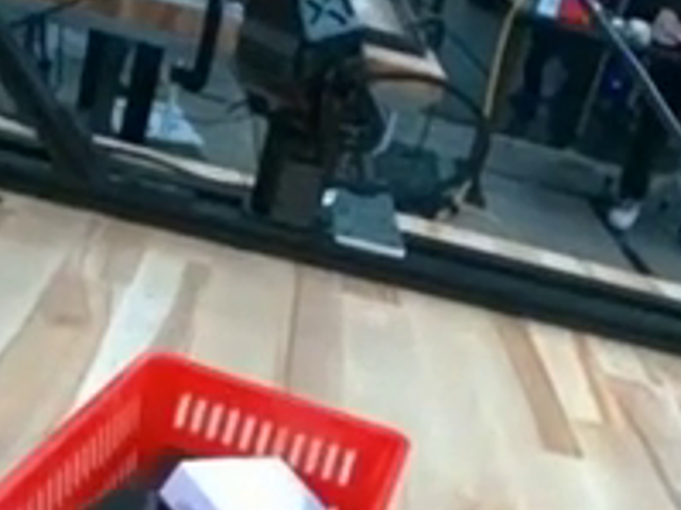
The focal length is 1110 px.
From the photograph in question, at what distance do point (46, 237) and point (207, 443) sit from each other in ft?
0.954

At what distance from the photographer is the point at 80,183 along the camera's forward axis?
75.7 centimetres

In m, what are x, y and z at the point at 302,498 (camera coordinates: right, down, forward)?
(-0.014, 0.091, 0.411)

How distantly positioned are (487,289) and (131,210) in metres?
0.251

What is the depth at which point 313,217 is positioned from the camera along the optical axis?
0.780 meters

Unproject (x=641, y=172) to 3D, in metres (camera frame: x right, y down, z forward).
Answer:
(1.138, -0.303, 4.254)

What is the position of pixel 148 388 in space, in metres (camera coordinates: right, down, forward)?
(-0.076, 0.053, 0.437)

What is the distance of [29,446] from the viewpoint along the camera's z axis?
18.29 inches

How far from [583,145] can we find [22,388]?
12.908 ft

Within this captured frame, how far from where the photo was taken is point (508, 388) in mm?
657

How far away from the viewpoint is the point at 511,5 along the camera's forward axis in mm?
4035

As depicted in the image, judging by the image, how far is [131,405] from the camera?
427 millimetres

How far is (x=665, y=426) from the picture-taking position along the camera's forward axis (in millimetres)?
669

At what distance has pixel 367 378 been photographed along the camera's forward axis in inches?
24.43

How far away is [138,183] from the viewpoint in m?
0.764
